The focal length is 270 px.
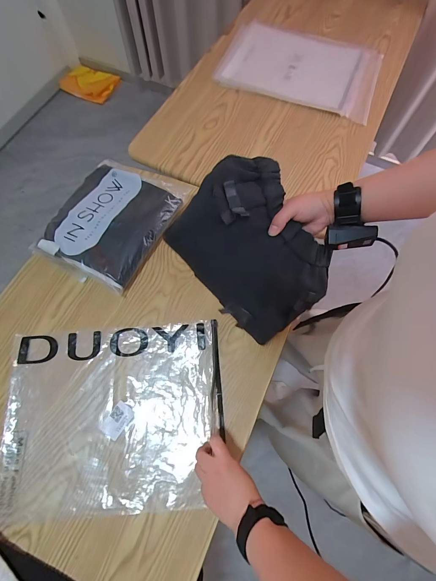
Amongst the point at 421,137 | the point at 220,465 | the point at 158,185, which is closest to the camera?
the point at 220,465

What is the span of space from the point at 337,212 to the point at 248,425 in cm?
40.6

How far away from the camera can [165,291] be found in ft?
1.96

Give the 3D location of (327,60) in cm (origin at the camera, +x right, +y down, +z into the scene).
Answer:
(35.9, -75.2, 88.0)

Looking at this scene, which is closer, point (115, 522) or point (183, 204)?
point (115, 522)

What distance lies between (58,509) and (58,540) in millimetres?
44

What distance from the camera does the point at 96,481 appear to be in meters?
0.47

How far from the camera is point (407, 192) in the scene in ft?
1.20

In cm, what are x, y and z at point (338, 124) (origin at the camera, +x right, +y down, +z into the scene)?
(35.1, -48.4, 78.5)

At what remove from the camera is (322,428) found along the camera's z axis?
1.274 ft

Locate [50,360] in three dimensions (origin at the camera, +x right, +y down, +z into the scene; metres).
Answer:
(-0.335, 0.139, 0.537)

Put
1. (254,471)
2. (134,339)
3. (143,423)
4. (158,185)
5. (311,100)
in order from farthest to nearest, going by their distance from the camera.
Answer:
(254,471), (311,100), (158,185), (134,339), (143,423)

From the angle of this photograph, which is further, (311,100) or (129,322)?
(311,100)

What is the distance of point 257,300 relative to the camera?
0.43 metres

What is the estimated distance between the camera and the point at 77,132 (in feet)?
5.97

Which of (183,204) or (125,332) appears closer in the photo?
(125,332)

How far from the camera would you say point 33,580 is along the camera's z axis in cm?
40.6

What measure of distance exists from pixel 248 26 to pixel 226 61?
257 mm

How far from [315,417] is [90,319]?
1.523ft

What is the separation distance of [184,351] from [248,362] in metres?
0.13

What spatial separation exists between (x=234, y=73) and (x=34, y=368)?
3.125 feet

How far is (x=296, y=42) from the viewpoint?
2.905ft

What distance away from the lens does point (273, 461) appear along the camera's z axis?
1.11 meters
